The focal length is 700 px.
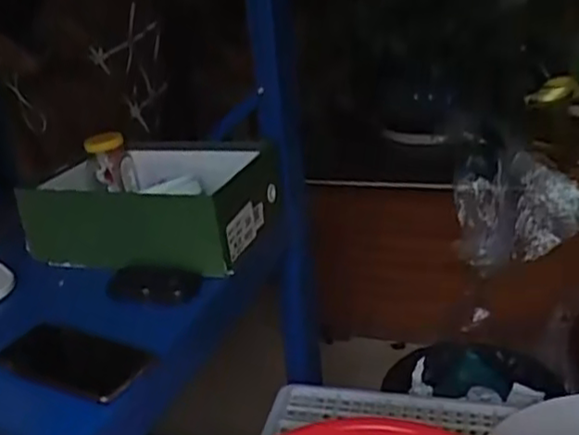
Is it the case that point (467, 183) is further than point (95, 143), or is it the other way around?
point (467, 183)

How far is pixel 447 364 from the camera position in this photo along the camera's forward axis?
1282 millimetres

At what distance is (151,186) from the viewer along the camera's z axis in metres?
1.11

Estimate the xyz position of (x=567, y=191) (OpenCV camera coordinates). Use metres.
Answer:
(0.505, -0.047, 1.303)

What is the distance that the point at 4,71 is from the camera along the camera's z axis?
145.0 cm

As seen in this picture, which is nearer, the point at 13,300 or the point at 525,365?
the point at 13,300

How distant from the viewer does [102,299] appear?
0.85m

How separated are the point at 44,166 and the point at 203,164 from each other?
492 mm

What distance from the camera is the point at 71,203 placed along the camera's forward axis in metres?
0.88

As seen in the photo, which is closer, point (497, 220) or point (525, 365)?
point (525, 365)

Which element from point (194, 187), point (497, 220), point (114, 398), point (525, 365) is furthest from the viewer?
point (497, 220)

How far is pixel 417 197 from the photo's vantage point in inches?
62.55

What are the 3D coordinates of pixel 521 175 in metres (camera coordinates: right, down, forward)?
(0.425, -0.077, 1.312)

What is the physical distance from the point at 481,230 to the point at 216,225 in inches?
30.28

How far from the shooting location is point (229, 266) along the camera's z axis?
86.0 cm

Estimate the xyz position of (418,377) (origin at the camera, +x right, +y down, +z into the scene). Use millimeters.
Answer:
(228, 283, 1257)

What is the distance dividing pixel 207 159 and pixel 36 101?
647mm

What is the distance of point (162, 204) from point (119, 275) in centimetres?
10.7

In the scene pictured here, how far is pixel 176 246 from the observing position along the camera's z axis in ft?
2.82

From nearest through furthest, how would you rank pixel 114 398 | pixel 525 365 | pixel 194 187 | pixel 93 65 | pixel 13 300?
pixel 114 398, pixel 13 300, pixel 194 187, pixel 525 365, pixel 93 65

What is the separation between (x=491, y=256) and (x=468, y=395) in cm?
32.5

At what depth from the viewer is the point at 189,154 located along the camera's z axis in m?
1.03

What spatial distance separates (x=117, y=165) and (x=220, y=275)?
0.31 m
